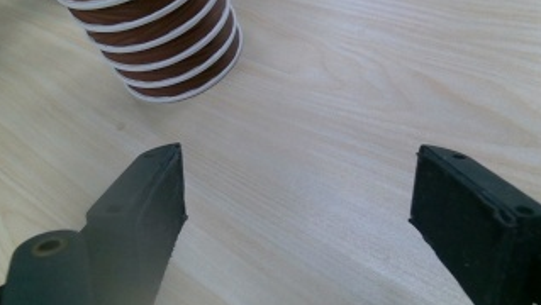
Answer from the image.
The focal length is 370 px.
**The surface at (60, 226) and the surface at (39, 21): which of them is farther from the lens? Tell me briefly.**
The surface at (39, 21) is the farther one.

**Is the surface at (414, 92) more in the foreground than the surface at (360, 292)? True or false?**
false

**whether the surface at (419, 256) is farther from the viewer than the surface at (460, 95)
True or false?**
false

